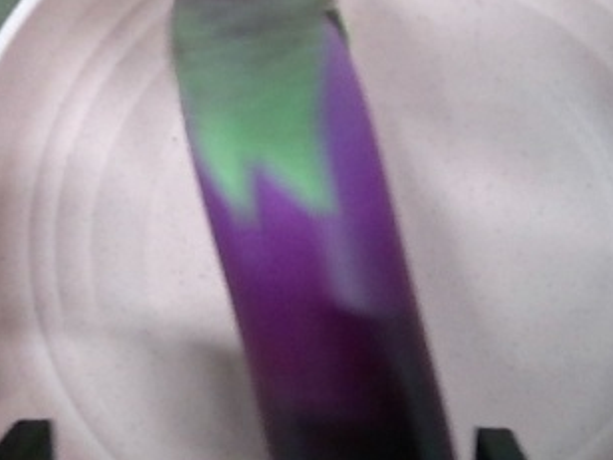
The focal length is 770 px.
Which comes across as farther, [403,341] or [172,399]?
[172,399]

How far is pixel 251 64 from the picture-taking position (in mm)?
129

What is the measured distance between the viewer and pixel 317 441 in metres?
0.14

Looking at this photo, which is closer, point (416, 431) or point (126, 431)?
point (416, 431)

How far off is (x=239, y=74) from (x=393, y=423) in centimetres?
6.8

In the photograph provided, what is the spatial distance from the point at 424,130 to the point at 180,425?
0.10 m

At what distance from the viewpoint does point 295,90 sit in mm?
129

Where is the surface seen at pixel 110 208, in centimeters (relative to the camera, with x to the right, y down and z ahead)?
(-4.7, -0.5, 18.5)

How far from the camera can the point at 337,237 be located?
134 mm

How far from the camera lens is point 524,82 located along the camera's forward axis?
17.2 cm

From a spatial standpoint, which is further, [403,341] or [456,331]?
[456,331]

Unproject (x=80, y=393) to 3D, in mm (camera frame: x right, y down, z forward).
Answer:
(-57, 41, 198)

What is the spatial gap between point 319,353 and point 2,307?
0.09m

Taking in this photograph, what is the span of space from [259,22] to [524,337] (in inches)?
4.22

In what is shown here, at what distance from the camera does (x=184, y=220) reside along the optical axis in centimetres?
18.7

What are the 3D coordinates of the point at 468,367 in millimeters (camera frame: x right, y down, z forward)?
(40, 34, 195)

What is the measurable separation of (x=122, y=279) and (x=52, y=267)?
1.7cm

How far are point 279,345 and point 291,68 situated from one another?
0.05m

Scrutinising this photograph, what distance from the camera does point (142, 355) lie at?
199 mm

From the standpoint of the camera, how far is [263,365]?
0.14 m

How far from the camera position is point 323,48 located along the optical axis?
0.13 metres

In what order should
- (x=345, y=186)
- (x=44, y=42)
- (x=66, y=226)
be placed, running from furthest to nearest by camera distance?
1. (x=66, y=226)
2. (x=44, y=42)
3. (x=345, y=186)

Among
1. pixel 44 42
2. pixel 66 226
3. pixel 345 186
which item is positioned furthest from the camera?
pixel 66 226
